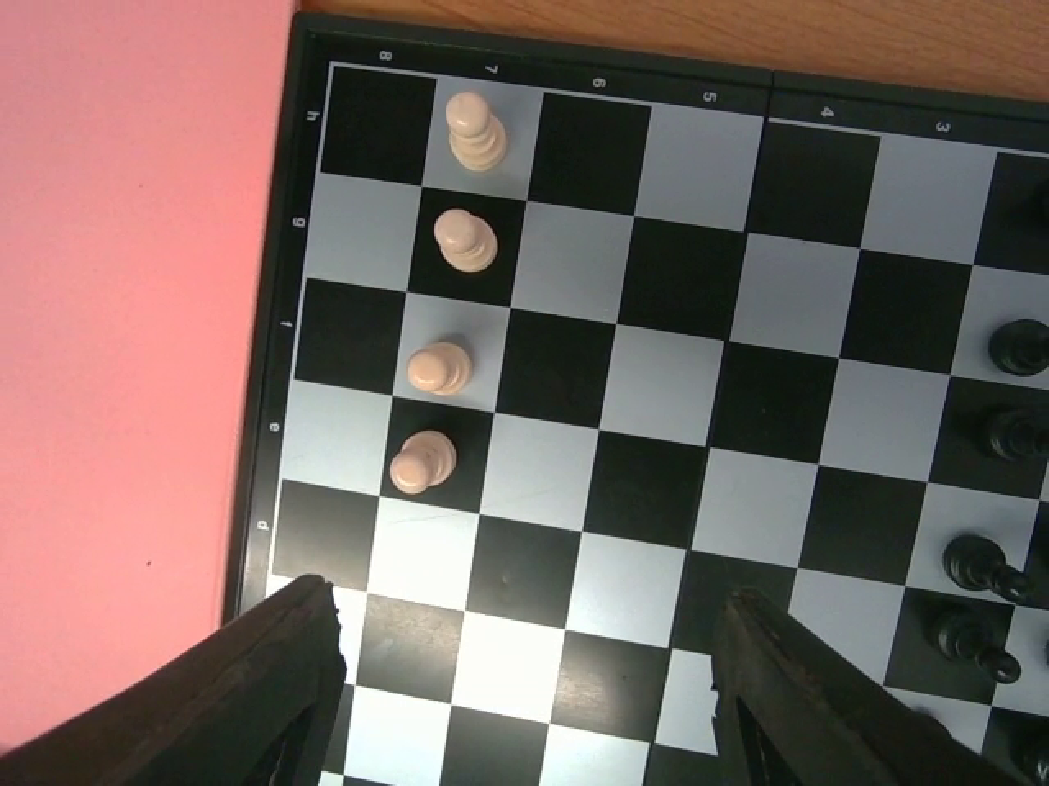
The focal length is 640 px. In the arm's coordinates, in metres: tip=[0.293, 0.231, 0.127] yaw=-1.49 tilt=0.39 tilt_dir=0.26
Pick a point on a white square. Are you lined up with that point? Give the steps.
White square: at (625, 590)
Spot straight below the gripper: (558, 483)
Gap right in the image ≈ 0.022 m
Gap up in the image ≈ -0.032 m
Image right, in the arm's axes = (cos(yaw), sin(yaw)) = (cos(-1.49), sin(-1.49)) = (0.081, -0.997)
Image up, in the arm's axes = (-sin(yaw), cos(yaw)) = (0.997, 0.081)
Move = gap right * image right + gap up * image up = 0.022 * (0.081, -0.997) + (-0.032) * (0.997, 0.081) = (-0.030, -0.025) m
New position = tip + move = (0.293, 0.231) + (-0.030, -0.025) = (0.263, 0.206) m
Length of the move = sqrt((-0.030)^2 + (-0.025)^2) = 0.039 m
Lined up (within 0.02 m)? 0.039 >= 0.02, so no
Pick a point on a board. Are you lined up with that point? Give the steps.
Board: at (748, 287)
Spot straight below the gripper: (558, 483)
Gap right in the image ≈ 0.054 m
Gap up in the image ≈ 0.059 m
Image right, in the arm's axes = (cos(yaw), sin(yaw)) = (cos(-1.49), sin(-1.49)) = (0.081, -0.997)
Image up, in the arm's axes = (-sin(yaw), cos(yaw)) = (0.997, 0.081)
Move = gap right * image right + gap up * image up = 0.054 * (0.081, -0.997) + 0.059 * (0.997, 0.081) = (0.063, -0.049) m
New position = tip + move = (0.293, 0.231) + (0.063, -0.049) = (0.356, 0.182) m
Length of the move = sqrt(0.063^2 + (-0.049)^2) = 0.080 m
Lined up (within 0.02 m)? 0.080 >= 0.02, so no
